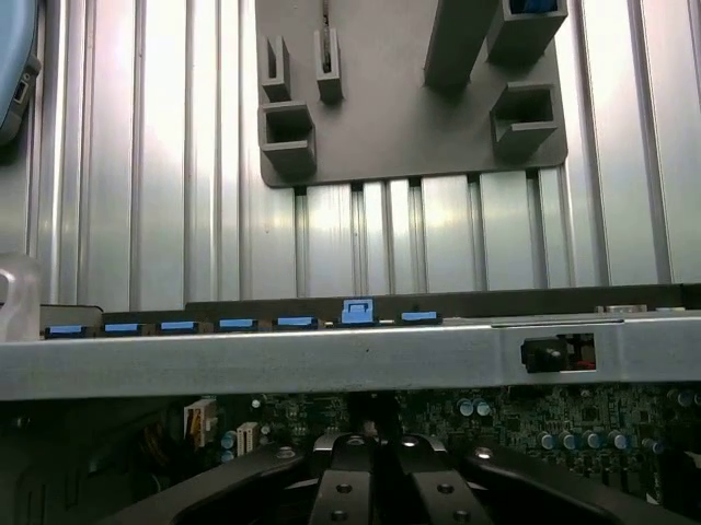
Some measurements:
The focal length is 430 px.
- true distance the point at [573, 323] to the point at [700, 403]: 8.1 inches
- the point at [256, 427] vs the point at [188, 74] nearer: the point at [256, 427]
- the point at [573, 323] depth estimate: 4.7 inches
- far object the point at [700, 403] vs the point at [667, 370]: the point at [700, 403]
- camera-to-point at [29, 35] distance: 12.0 inches
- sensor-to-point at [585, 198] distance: 11.3 inches
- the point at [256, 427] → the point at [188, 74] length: 10.1 inches
